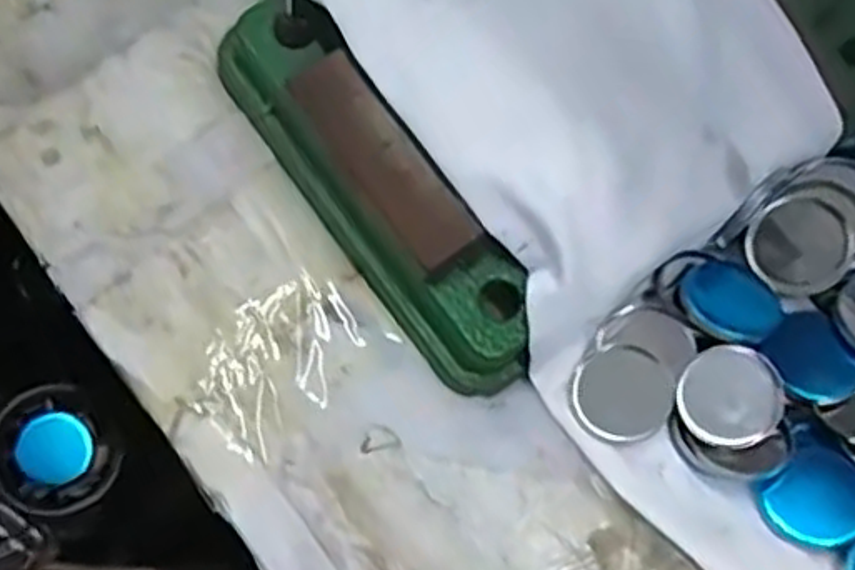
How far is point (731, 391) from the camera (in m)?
0.29
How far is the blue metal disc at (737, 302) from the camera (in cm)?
30.4
